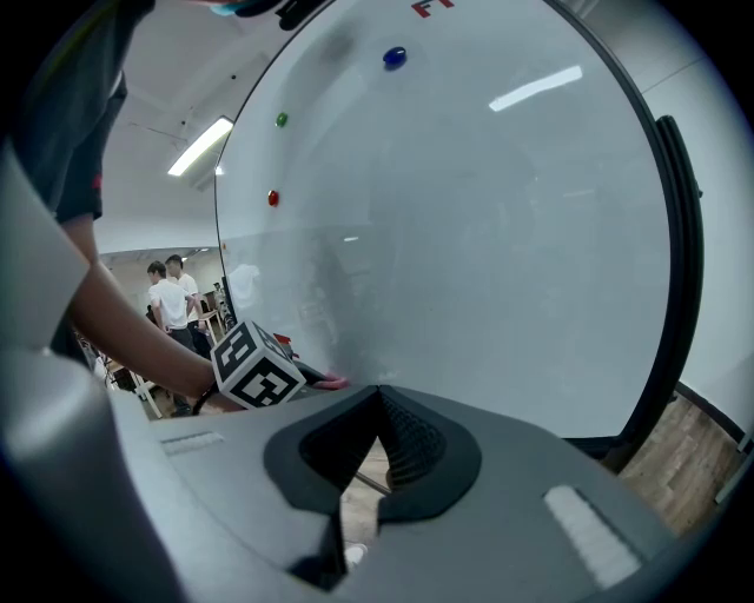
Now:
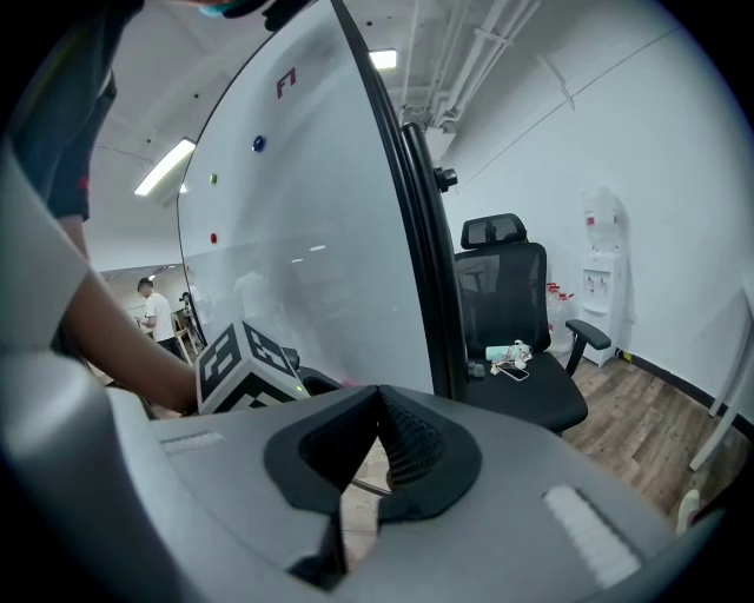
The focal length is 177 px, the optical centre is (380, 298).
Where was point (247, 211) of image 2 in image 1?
[360, 145]
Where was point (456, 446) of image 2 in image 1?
on the gripper
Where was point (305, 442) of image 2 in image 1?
on the gripper
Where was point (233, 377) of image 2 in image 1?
moved
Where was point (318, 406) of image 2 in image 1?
on the gripper
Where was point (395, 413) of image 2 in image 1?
on the gripper
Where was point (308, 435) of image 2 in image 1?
on the gripper
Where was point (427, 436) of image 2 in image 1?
on the gripper
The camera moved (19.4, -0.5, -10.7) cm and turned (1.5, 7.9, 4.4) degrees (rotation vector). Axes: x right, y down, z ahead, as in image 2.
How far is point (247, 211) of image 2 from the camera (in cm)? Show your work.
Same point in image 1: (360, 145)
Lens distortion: too large to triangulate
Estimated depth ≈ 27.6 cm
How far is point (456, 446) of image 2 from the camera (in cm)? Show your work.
Same point in image 1: it moves with the camera, so can't triangulate
Estimated depth ≈ 4.8 cm
